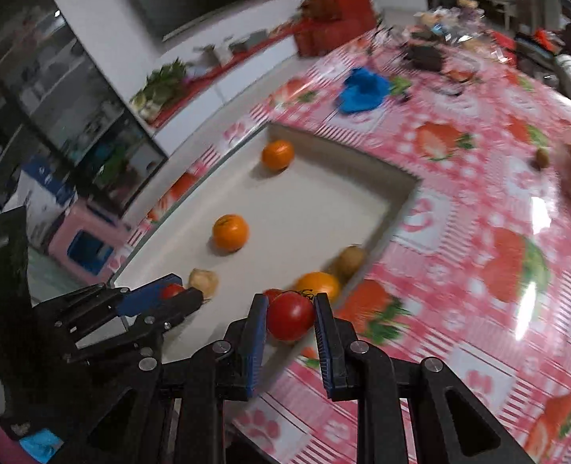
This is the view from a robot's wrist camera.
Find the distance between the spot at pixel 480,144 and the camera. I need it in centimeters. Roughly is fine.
approximately 22 cm
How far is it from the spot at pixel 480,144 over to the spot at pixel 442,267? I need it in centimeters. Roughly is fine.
approximately 18 cm
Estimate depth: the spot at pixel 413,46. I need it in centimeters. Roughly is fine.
approximately 31 cm
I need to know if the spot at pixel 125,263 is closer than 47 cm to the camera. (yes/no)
yes
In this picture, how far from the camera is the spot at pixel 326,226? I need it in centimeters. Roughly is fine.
approximately 22 cm
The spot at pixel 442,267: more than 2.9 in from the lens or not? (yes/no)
yes
